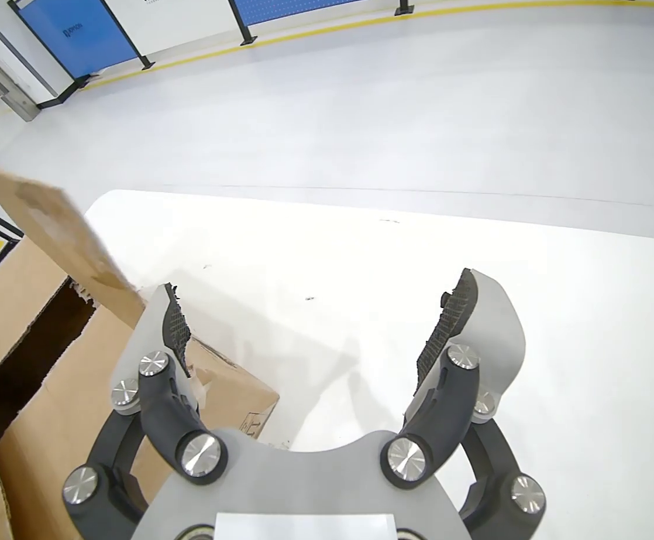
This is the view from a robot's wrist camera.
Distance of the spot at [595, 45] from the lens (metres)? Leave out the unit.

1.422

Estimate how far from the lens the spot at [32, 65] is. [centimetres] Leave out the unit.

291.9

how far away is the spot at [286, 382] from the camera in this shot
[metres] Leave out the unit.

0.304

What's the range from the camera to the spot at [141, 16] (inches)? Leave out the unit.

99.1

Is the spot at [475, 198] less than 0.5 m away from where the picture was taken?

no

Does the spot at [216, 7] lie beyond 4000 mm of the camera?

no

